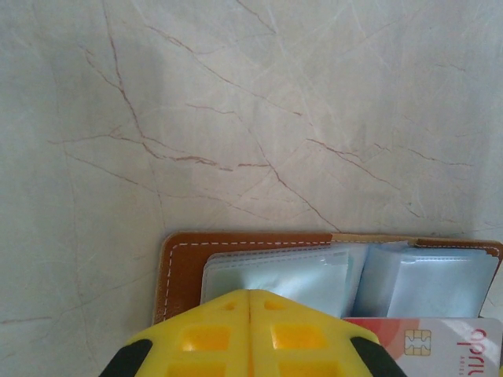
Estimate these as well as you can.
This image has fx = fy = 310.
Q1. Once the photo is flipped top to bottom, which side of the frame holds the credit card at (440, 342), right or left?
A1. Right.

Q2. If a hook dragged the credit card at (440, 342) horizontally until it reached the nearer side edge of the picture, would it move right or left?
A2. Right.

